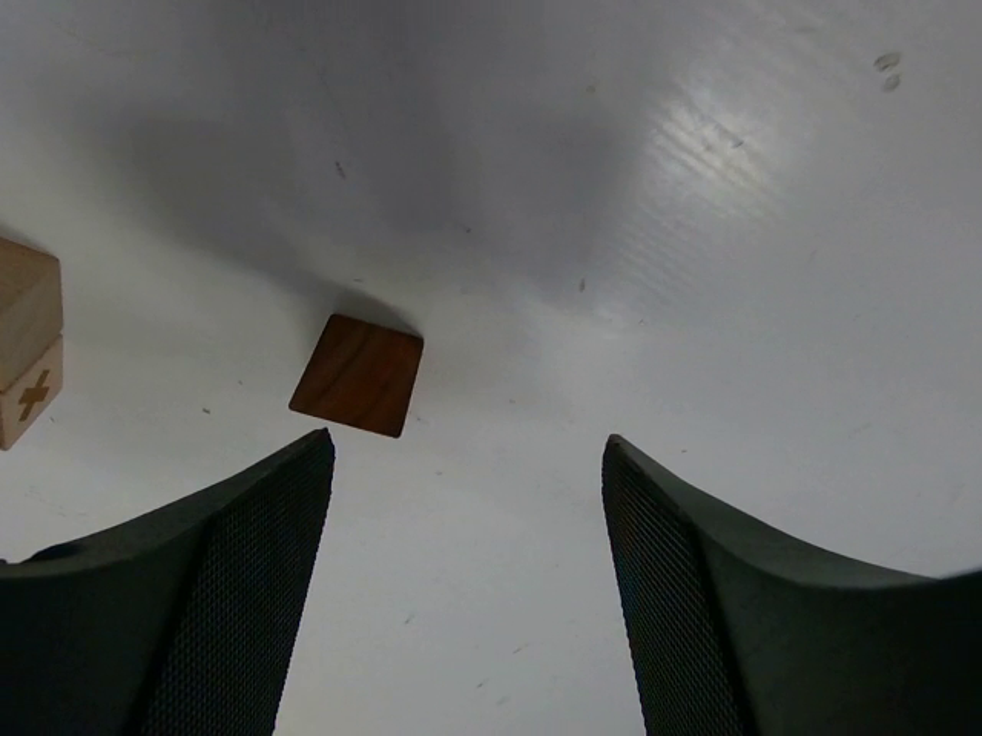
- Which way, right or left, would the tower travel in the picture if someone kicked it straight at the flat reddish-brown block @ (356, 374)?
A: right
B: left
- A
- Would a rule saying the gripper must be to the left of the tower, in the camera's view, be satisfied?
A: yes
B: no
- B
